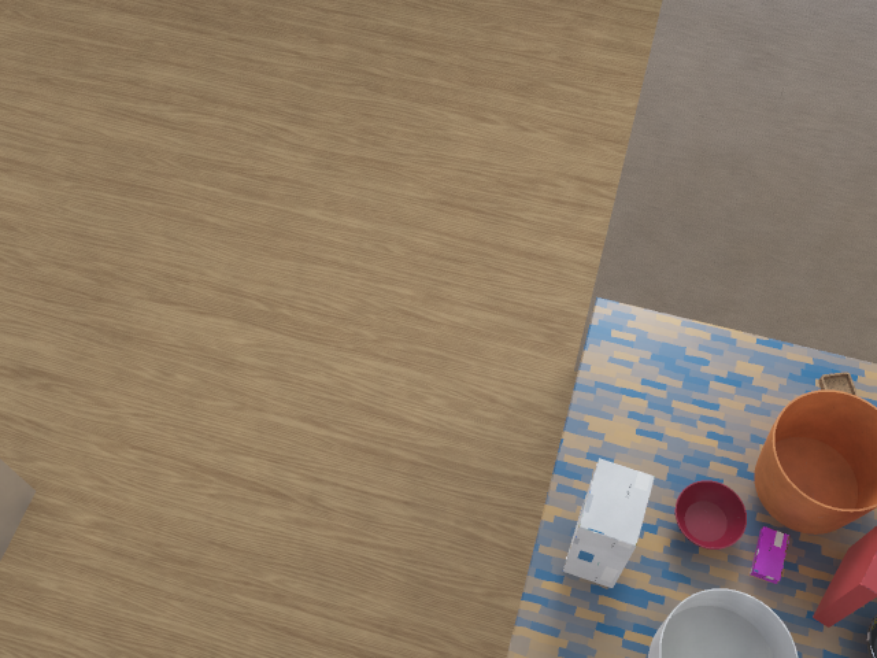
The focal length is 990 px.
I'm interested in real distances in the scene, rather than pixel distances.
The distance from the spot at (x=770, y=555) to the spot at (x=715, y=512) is 76 millimeters.
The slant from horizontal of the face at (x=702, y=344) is 0 deg.
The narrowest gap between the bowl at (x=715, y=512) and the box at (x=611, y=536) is 47 millimeters.
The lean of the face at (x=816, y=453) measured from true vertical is 90 deg.
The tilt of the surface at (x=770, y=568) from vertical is 89 deg.
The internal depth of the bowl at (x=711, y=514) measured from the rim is 26 millimeters.
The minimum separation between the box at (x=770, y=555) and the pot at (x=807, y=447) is 12 millimeters.
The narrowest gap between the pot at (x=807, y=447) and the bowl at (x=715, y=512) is 30 millimeters.
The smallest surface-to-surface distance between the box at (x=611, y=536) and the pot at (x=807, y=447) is 149 millimeters.
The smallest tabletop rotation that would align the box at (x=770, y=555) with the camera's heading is 23 deg.
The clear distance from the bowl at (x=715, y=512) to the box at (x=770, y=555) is 26 millimeters.
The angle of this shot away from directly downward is 29 deg.
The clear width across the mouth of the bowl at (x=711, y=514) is 78 millimeters.
